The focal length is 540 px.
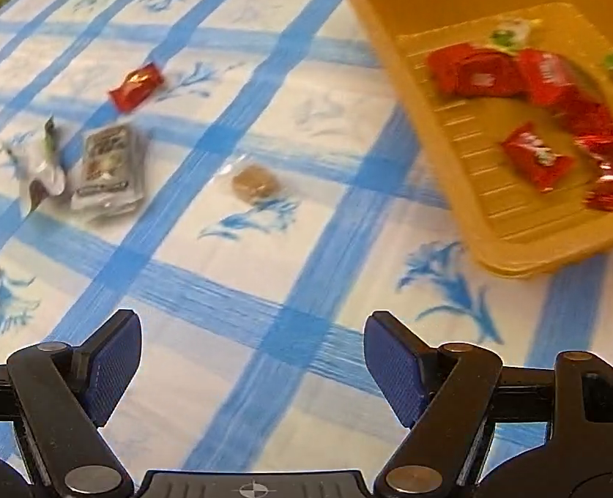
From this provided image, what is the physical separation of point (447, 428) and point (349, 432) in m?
0.169

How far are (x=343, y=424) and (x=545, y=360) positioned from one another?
9.6 cm

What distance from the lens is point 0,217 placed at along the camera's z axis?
0.362 m

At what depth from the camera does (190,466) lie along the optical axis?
0.233m

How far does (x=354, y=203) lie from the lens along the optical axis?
0.309 metres

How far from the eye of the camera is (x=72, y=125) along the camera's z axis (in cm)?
41.2

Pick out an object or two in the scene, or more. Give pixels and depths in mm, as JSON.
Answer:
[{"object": "small brown candy", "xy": [255, 184], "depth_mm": 320}, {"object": "white wrapped snack", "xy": [42, 164], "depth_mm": 354}, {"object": "dark grey packet", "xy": [110, 168], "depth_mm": 337}, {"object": "red candy", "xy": [138, 87], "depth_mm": 402}]

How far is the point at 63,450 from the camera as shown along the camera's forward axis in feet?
0.206

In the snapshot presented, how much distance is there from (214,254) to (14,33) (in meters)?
0.466

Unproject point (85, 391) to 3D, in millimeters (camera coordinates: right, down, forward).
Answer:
(-37, 25, 86)

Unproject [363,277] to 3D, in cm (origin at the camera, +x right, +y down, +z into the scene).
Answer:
(2.9, 1.5, 27.9)

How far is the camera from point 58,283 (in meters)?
0.314

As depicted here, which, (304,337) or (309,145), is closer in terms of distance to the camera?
(304,337)

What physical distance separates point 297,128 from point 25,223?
0.666 ft

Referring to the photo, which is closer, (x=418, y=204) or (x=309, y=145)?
(x=418, y=204)

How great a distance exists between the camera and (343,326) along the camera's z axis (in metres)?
0.265

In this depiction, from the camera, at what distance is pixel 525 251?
7.70 inches

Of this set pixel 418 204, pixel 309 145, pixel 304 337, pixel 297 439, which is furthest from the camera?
pixel 309 145
